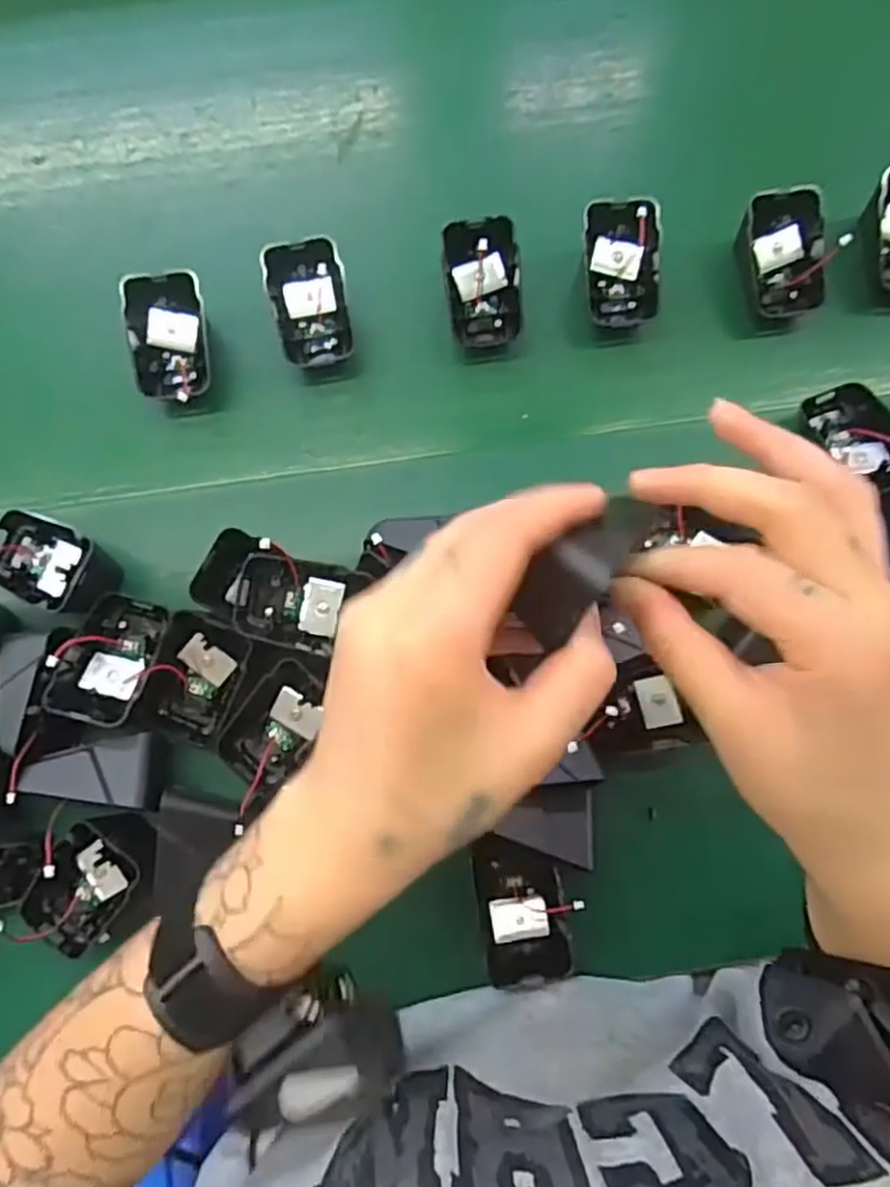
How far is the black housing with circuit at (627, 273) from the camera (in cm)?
42.5
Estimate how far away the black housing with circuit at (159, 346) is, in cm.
41.9
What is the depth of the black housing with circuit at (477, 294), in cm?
42.5
